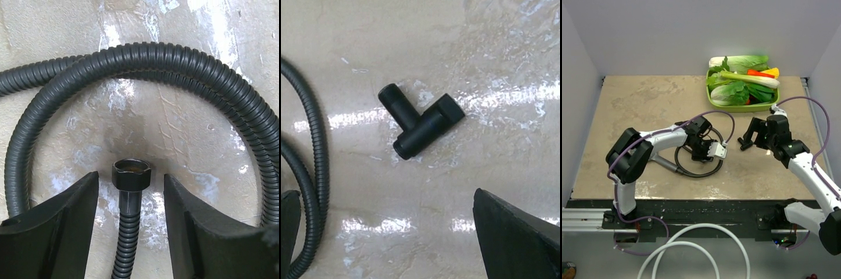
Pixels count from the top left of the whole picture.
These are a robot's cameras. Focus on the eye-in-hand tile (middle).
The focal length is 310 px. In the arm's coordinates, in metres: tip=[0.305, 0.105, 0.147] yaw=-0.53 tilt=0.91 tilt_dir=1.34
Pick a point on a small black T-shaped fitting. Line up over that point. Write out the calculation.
Small black T-shaped fitting: at (420, 124)
Going straight down, the gripper lands at: (440, 176)
Error right in the picture ≈ -0.011 m
Error up in the picture ≈ 0.045 m
Picture right, in the arm's axes = (cos(yaw), sin(yaw)) = (cos(-0.53), sin(-0.53)) = (0.863, -0.506)
Picture up, in the arm's axes = (-sin(yaw), cos(yaw)) = (0.506, 0.863)
Move = error right * picture right + error up * picture up = -0.011 * (0.863, -0.506) + 0.045 * (0.506, 0.863) = (0.013, 0.044) m
Target = tip + move = (0.305, 0.105) + (0.013, 0.044) = (0.318, 0.149) m
Length of the move = sqrt(0.013^2 + 0.044^2) = 0.046 m
Lined up to begin with (within 0.02 m)? 0.046 >= 0.02, so no
